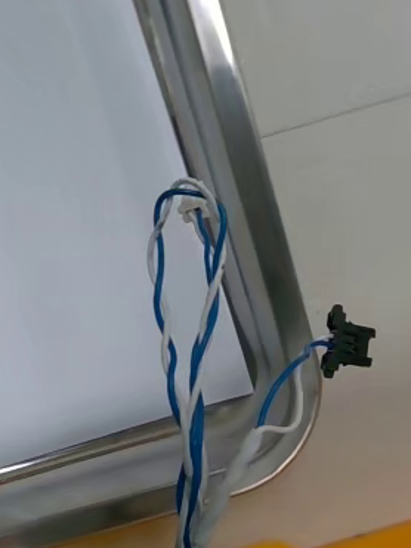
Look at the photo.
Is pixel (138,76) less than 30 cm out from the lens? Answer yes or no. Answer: yes
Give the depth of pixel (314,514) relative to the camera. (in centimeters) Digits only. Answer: 23.8
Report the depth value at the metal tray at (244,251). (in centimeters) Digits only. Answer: 20.2
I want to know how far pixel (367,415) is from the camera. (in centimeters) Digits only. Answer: 23.5
